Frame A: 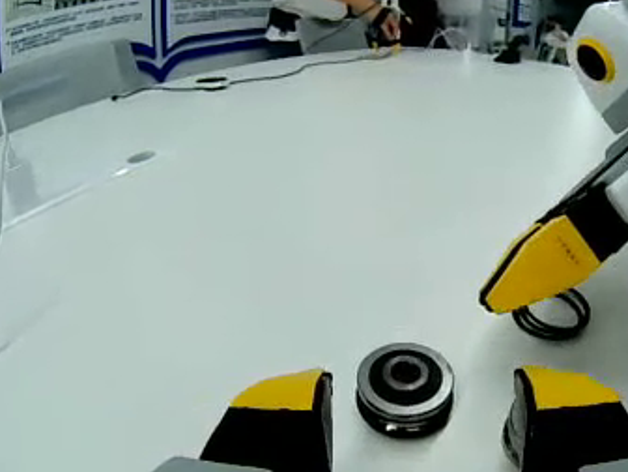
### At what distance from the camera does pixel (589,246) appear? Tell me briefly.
Roughly 131 millimeters.

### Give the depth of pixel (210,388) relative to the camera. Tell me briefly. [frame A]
Roughly 186 millimeters.

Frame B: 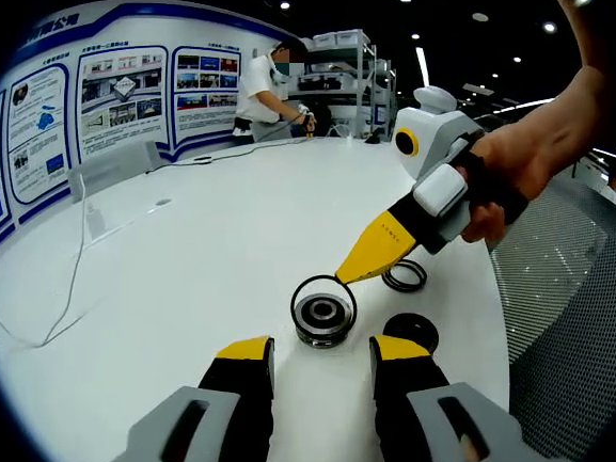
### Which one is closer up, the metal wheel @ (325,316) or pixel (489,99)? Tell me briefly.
The metal wheel @ (325,316), I think.

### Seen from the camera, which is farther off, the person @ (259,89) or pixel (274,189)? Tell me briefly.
Probably the person @ (259,89).

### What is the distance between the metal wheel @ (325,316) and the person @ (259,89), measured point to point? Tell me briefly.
~1475 millimeters

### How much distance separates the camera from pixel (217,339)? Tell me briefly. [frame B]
Roughly 151 millimeters.

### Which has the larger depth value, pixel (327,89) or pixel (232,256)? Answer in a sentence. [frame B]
Pixel (327,89) is further.

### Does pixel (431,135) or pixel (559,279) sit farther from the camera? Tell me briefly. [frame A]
Pixel (431,135).

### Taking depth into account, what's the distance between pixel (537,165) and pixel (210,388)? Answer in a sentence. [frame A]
My estimate is 393 millimeters.

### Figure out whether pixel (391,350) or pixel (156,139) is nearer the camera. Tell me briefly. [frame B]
Looks like pixel (391,350).

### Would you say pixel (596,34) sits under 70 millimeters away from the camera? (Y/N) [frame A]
N

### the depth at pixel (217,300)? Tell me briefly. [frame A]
Roughly 244 millimeters from the viewpoint.

